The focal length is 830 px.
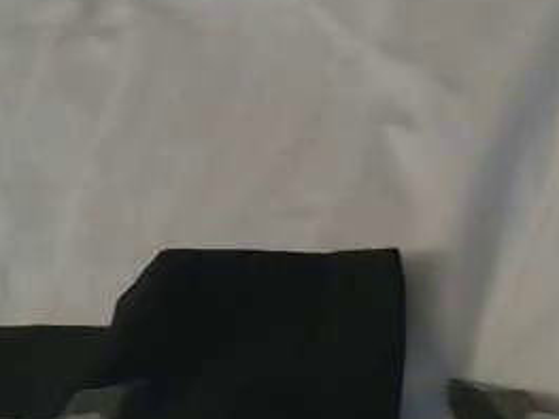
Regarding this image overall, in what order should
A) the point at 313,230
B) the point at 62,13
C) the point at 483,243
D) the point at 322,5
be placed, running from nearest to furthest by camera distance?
1. the point at 483,243
2. the point at 313,230
3. the point at 322,5
4. the point at 62,13

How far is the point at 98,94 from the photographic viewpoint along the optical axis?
44.8 centimetres

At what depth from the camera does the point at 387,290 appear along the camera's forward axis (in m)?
0.233

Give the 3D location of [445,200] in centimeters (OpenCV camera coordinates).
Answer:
(4.8, -0.2, 24.4)

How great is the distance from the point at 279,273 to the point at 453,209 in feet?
0.180

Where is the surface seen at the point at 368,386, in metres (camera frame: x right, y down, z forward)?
(0.023, 0.046, 0.218)

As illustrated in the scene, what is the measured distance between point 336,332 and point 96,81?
27.7 centimetres

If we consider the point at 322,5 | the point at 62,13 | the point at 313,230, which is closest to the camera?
the point at 313,230

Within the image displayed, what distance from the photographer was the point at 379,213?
10.29 inches

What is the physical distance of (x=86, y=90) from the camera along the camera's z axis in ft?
1.517

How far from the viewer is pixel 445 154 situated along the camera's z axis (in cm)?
25.7

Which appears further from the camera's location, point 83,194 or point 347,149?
point 83,194

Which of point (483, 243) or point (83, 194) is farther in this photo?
point (83, 194)

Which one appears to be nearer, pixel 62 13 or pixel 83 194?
pixel 83 194

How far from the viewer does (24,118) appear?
48.4 centimetres

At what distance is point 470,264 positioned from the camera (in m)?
0.222

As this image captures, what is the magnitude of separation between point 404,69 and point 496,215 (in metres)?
0.095

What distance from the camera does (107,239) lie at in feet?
1.180

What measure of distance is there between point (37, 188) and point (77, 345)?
0.129 m

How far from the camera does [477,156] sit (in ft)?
0.810

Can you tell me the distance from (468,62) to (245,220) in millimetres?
98

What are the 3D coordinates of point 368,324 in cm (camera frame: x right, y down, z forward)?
(2.4, 3.1, 22.8)

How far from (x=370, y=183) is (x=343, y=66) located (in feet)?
0.255
